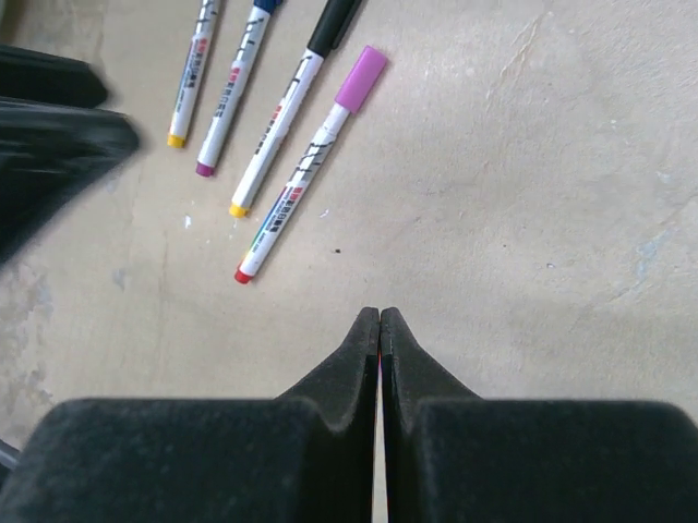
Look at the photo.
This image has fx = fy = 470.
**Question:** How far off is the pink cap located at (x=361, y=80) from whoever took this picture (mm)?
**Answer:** 229 mm

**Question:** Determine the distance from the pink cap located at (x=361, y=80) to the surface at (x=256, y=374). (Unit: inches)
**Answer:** 6.8 in

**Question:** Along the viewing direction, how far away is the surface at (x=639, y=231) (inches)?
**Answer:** 6.7 in

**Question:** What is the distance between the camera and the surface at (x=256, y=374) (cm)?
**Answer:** 28.1 cm

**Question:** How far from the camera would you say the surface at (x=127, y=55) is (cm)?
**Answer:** 34.0 cm

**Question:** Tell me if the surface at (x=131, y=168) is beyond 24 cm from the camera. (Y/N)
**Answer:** Y

